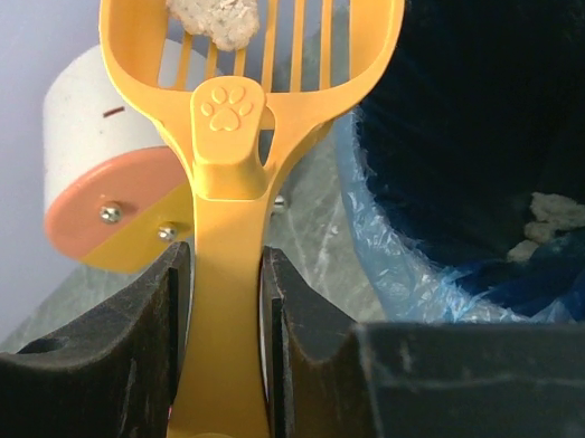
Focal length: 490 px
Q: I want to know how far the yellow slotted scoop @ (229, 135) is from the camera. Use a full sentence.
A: Looking through the camera, the yellow slotted scoop @ (229, 135) is about 122 mm away.
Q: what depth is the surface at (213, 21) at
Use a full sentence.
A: The depth of the surface at (213, 21) is 179 mm.
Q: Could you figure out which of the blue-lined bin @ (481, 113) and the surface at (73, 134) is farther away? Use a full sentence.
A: Comparing the surface at (73, 134) and the blue-lined bin @ (481, 113), the more distant object is the surface at (73, 134).
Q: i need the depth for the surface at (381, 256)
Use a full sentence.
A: In this image, the depth of the surface at (381, 256) is roughly 249 mm.
